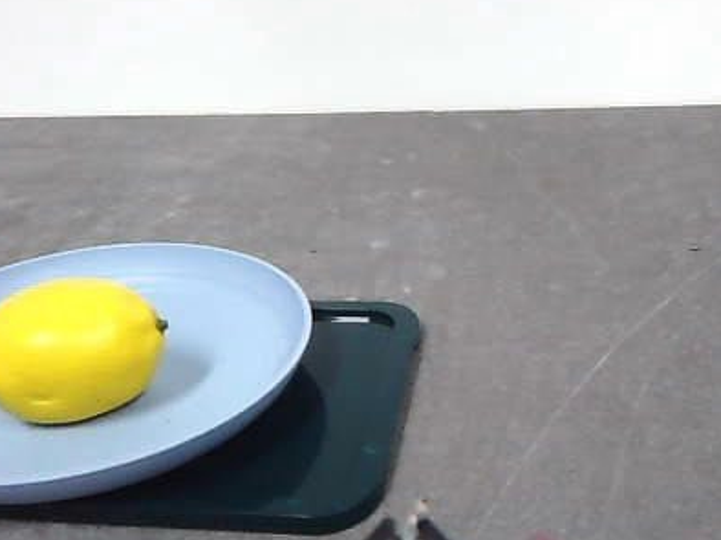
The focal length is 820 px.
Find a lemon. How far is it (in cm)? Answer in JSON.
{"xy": [66, 350], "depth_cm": 32.0}
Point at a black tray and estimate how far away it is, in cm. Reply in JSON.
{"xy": [306, 469], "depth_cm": 32.6}
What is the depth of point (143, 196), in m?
0.60
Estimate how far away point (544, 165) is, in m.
0.61
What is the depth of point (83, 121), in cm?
76.1
